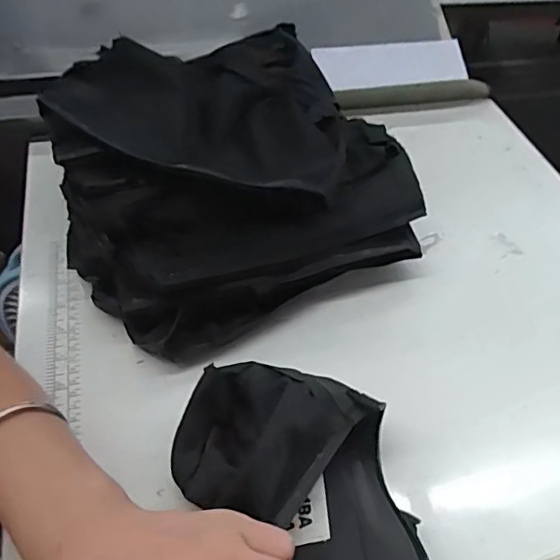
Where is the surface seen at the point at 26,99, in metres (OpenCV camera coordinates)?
(-0.328, -0.233, 0.749)

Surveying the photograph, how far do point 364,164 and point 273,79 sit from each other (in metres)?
0.113

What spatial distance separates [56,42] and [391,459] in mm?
714

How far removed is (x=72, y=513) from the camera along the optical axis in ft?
0.861

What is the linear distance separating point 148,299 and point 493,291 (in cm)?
28.4

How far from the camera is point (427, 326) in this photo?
1.408 feet

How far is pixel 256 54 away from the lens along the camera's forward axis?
1.720 ft

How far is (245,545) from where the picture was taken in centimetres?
24.3

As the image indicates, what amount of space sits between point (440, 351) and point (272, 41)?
0.327 metres

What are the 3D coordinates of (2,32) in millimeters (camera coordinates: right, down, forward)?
(-383, -342, 811)

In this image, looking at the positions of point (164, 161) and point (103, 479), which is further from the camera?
point (164, 161)

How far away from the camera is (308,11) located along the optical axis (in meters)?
1.063

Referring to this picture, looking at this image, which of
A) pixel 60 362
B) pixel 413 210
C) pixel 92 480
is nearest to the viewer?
pixel 92 480

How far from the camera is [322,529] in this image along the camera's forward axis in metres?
0.287

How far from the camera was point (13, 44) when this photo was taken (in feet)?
2.536

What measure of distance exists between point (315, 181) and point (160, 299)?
0.466 feet

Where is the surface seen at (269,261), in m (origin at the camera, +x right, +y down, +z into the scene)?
(-0.007, -0.013, 0.413)

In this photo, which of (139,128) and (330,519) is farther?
(139,128)

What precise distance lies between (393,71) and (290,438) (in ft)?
2.324

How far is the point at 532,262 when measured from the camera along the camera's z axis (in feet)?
1.588

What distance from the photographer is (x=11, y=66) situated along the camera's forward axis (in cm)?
81.3

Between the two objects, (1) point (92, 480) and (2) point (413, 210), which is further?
(2) point (413, 210)

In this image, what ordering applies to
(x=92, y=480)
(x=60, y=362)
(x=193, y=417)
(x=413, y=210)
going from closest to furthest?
(x=92, y=480) < (x=193, y=417) < (x=60, y=362) < (x=413, y=210)
